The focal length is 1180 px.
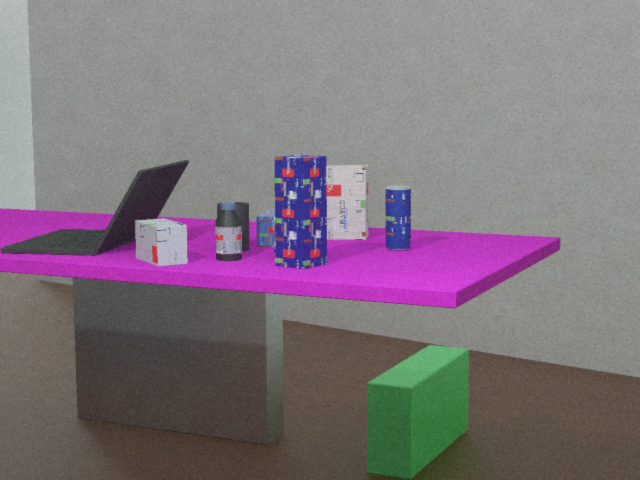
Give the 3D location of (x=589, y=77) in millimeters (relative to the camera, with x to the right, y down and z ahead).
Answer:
(1150, -694, 5032)

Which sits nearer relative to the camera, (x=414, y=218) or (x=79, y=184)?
(x=414, y=218)

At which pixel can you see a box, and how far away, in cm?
(300,211), 223.1 cm

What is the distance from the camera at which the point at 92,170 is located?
7128 mm

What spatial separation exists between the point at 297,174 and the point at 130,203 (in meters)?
0.415

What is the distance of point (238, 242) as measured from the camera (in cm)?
235.1

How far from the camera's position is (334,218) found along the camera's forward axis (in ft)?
8.656

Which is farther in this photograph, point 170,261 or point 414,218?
point 414,218

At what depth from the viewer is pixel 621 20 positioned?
4914 millimetres

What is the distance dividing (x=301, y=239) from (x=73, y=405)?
2.687 metres

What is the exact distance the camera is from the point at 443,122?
5519mm

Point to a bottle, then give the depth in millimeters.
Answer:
[228, 233], 2339 millimeters

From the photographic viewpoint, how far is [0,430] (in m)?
4.343

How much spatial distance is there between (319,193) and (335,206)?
377 millimetres

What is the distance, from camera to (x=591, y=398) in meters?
4.719

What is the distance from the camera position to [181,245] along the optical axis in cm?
230.6

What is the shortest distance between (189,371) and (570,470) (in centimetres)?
137.6

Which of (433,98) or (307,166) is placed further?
(433,98)

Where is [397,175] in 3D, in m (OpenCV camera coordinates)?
(0.376, -0.313, 5.718)
